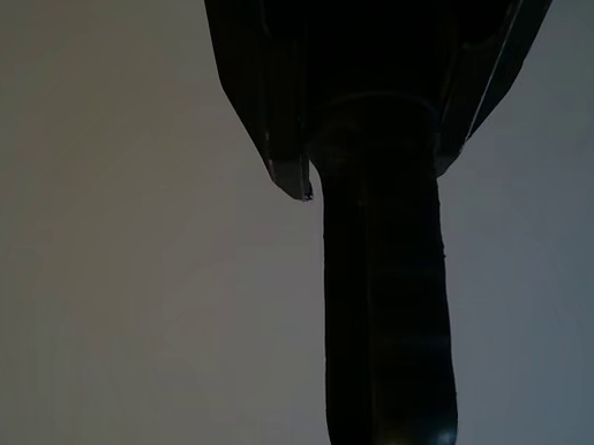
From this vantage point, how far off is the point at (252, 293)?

approximately 27.5 cm

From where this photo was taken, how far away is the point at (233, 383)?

approximately 28.9 cm

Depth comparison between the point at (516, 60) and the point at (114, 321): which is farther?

the point at (114, 321)

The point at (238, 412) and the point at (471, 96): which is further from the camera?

the point at (238, 412)

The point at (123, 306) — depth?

approximately 30.2 cm

